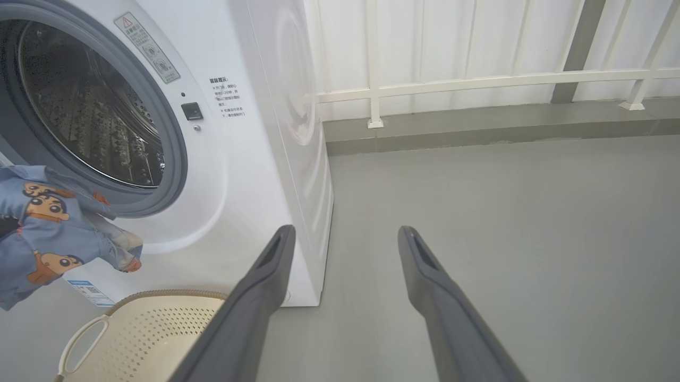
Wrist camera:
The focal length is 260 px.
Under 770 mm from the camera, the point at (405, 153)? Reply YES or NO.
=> NO
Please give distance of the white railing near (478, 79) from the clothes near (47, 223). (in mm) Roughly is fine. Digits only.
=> 1242
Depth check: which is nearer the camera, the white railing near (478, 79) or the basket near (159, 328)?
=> basket
